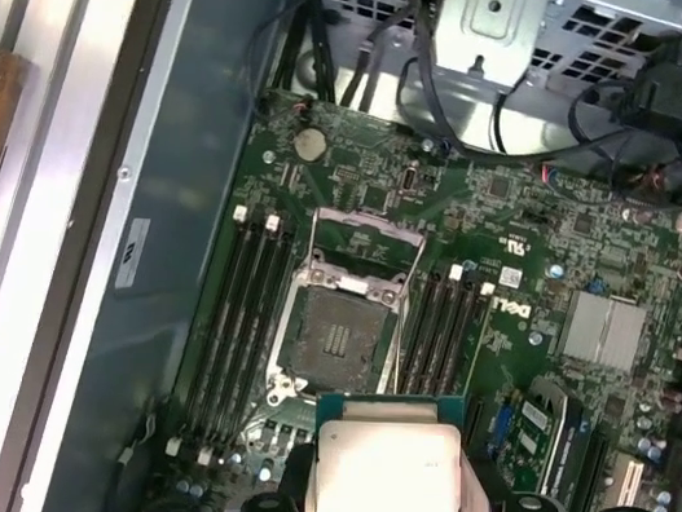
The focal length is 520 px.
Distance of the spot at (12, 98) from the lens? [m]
0.351 metres, roughly.
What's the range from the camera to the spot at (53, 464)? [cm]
I'd say 17.9 centimetres.
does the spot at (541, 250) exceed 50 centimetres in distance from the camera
no
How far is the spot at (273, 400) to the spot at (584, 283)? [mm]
Straight line: 211 millimetres.
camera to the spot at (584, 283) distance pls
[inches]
The camera is 12.7 inches from the spot at (584, 283).
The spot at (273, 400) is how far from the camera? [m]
That's 0.327 metres.
